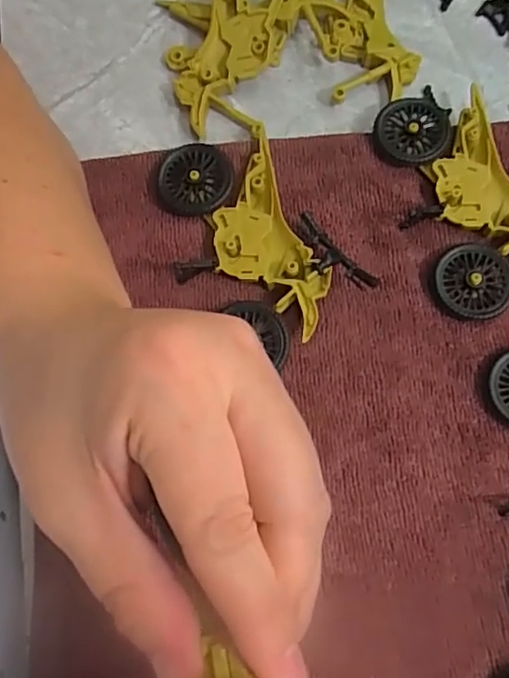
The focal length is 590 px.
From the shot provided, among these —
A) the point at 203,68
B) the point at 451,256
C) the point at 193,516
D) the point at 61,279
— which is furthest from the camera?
the point at 203,68

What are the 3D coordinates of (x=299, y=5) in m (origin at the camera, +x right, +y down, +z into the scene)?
(0.024, -0.182, 0.309)

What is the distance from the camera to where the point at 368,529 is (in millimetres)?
258

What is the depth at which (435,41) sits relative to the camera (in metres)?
0.321

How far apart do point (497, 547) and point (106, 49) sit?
32.1cm

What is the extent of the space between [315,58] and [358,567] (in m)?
0.261

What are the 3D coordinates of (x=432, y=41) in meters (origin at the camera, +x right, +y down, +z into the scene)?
(0.102, -0.170, 0.322)

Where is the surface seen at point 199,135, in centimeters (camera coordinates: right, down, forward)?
(-2.9, -10.7, 30.2)

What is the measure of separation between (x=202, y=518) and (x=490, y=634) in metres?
0.177

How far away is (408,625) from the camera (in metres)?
0.248

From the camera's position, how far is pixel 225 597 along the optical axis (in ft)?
0.434

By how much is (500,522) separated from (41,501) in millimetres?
195

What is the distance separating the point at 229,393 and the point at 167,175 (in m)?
0.175

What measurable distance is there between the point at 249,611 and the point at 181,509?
0.088 ft

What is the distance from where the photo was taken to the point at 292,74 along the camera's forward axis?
1.036 feet

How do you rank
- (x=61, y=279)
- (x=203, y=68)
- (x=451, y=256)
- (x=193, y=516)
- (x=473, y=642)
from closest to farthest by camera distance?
1. (x=193, y=516)
2. (x=61, y=279)
3. (x=473, y=642)
4. (x=451, y=256)
5. (x=203, y=68)

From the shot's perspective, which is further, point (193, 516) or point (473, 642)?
point (473, 642)

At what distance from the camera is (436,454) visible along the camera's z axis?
0.264 meters

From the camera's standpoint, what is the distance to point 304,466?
0.141 metres

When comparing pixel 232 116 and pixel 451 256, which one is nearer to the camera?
pixel 451 256

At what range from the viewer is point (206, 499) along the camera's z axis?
13.1 centimetres

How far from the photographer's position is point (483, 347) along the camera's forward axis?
10.75 inches

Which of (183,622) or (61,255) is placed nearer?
(183,622)
